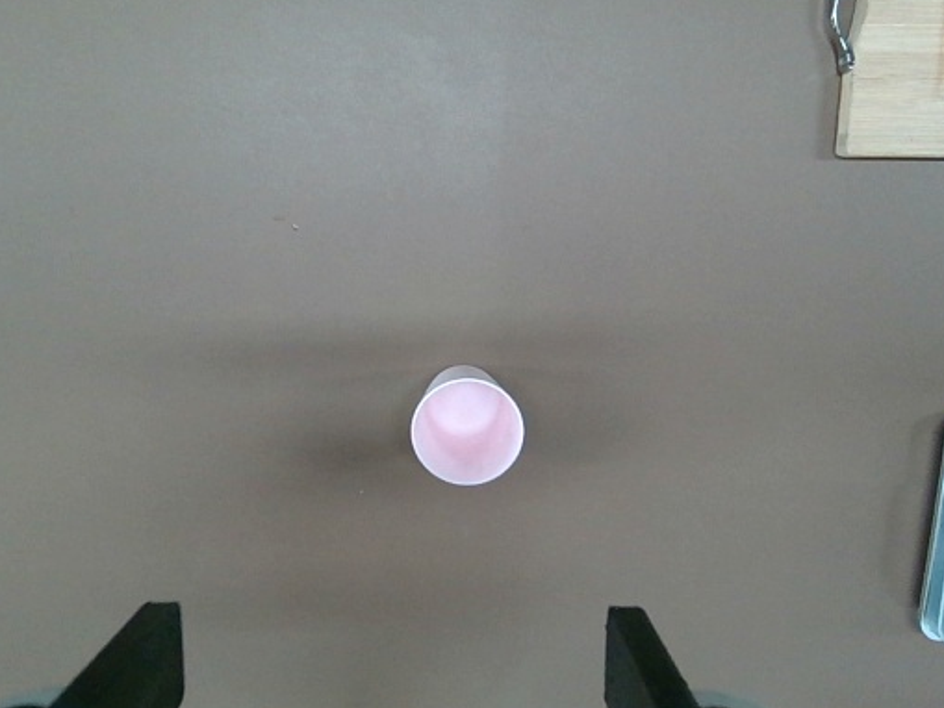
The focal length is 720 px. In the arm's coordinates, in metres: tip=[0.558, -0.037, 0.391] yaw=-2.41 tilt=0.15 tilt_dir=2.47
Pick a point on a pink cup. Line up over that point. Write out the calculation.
Pink cup: pixel (468, 425)
Spot straight below the gripper: (415, 308)
Gap right in the image ≈ 0.038 m
Gap up in the image ≈ -0.092 m
Image right, in the arm's axes = (cos(yaw), sin(yaw)) = (cos(-2.41), sin(-2.41)) = (-0.744, -0.668)
Image up, in the arm's axes = (-sin(yaw), cos(yaw)) = (0.668, -0.744)
Move = gap right * image right + gap up * image up = 0.038 * (-0.744, -0.668) + (-0.092) * (0.668, -0.744) = (-0.090, 0.043) m
Goal = tip + move = (0.558, -0.037) + (-0.090, 0.043) = (0.468, 0.006) m
Distance to move = sqrt((-0.090)^2 + 0.043^2) = 0.100 m
Lined up already (within 0.02 m)? 0.100 >= 0.02, so no
